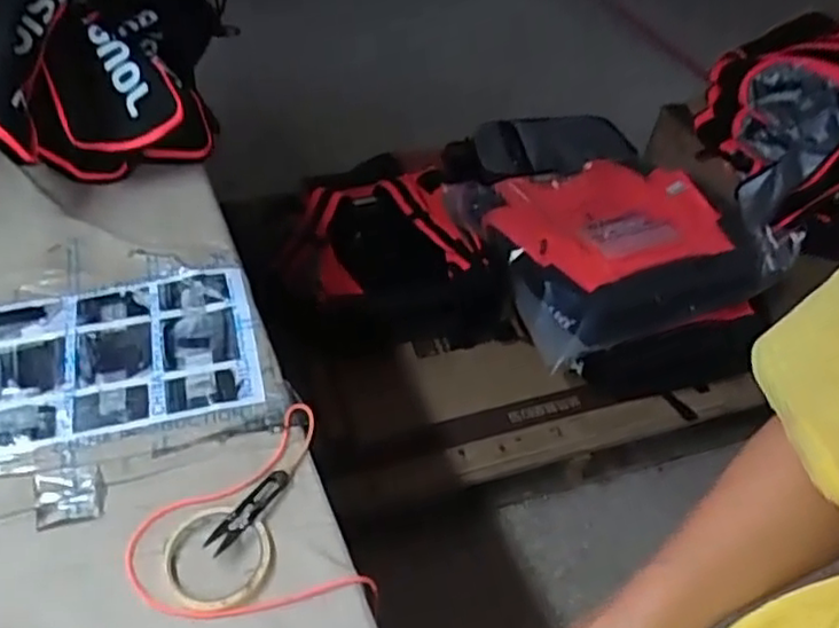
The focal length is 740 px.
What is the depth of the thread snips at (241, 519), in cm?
66.9
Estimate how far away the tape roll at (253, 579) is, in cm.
64.0
